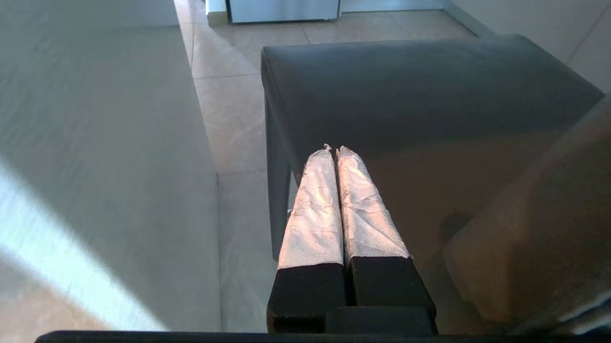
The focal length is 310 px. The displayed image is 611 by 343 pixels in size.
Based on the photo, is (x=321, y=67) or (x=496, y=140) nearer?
(x=496, y=140)

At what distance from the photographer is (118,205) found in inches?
9.96

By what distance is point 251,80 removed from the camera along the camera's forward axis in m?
1.407

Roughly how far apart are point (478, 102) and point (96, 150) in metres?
0.391

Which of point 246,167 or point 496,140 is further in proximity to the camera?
point 246,167

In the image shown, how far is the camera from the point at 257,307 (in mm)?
749

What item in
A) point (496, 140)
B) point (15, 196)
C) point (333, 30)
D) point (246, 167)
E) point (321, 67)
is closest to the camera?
point (15, 196)

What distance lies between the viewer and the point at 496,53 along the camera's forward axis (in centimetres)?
44.3

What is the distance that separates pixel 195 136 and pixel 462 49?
528 mm

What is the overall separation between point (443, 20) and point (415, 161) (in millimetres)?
2088

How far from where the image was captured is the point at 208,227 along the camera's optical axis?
0.714 m

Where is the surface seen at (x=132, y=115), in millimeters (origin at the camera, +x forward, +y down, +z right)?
(311, -60, -176)

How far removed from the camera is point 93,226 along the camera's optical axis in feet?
0.689

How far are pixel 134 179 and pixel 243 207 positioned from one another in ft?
2.141

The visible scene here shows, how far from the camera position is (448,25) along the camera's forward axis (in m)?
1.927

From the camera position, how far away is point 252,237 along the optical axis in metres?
0.875

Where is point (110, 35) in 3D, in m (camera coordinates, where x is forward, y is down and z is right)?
(0.275, -0.125, -0.176)

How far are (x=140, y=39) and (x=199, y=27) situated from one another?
155.5 cm

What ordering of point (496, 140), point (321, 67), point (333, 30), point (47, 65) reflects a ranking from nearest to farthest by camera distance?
point (47, 65), point (496, 140), point (321, 67), point (333, 30)

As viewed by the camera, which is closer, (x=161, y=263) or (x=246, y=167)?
(x=161, y=263)

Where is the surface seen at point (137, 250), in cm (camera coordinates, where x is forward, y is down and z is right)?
(28.0, 6.9, -15.4)

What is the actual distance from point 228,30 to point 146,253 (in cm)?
168.2

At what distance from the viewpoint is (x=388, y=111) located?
34.4cm
